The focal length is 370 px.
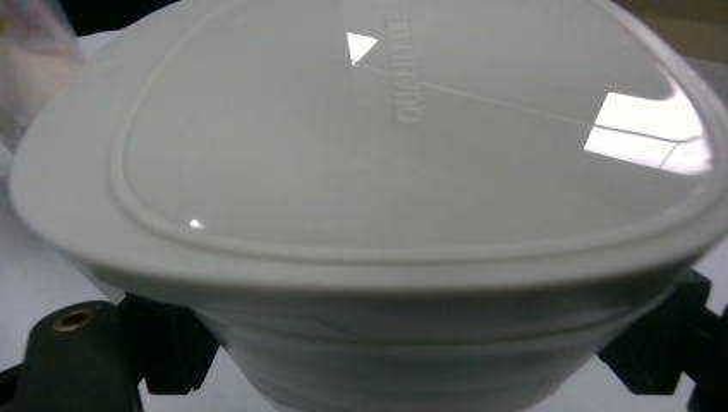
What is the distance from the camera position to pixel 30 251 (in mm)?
232

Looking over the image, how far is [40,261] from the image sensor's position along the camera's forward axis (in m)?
0.226

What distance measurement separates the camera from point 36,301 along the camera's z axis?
0.681 feet

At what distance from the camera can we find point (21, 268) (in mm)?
223

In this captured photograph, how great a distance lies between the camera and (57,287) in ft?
0.699
